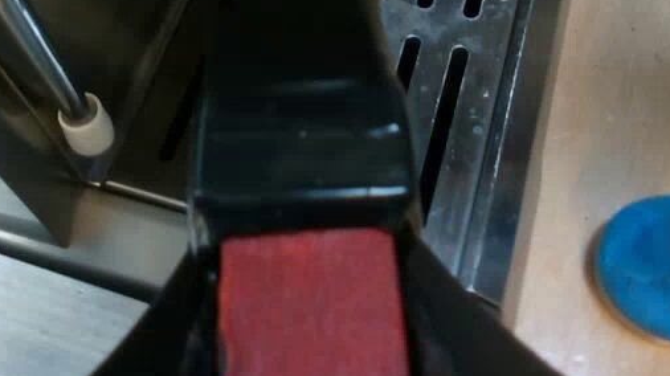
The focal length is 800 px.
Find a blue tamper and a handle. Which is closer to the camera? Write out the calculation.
Blue tamper: at (645, 266), depth ≈ 26.3 cm
Handle: at (301, 44), depth ≈ 9.9 cm
Comparison: 9.9 < 26.3
Answer: handle
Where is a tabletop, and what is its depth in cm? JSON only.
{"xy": [619, 17], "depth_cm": 33.7}
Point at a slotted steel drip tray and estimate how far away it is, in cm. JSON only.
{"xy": [499, 44], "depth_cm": 26.5}
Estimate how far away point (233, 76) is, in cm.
9.5
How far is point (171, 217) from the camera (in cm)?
24.2
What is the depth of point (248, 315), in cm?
8.4
